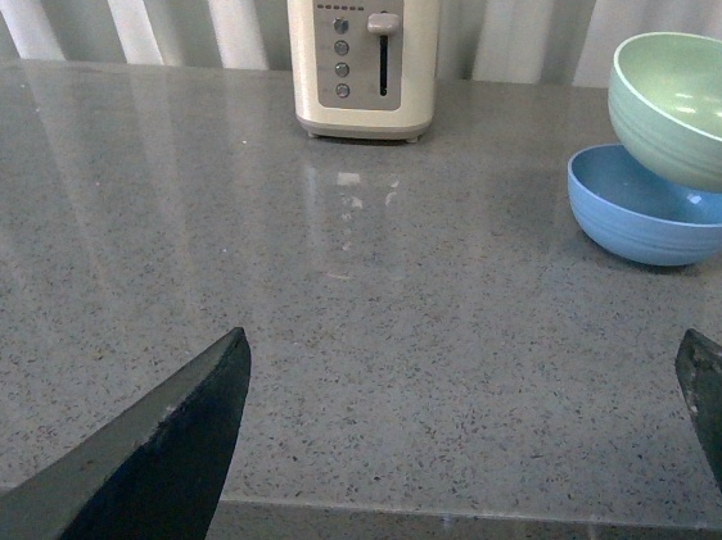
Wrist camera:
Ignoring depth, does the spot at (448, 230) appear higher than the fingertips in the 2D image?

Yes.

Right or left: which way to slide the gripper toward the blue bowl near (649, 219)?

Going by the photo, right.

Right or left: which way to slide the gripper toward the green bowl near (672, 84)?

Going by the photo, right.

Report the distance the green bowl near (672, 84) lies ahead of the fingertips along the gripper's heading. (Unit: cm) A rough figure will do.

Around 31 centimetres forward.

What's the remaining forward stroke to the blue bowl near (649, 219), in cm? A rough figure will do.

22 centimetres ahead.

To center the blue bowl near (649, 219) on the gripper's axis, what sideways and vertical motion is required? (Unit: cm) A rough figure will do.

You'd move 15 centimetres right and 9 centimetres down.

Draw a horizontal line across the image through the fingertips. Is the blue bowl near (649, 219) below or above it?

The blue bowl near (649, 219) appears above the fingertips in the image.

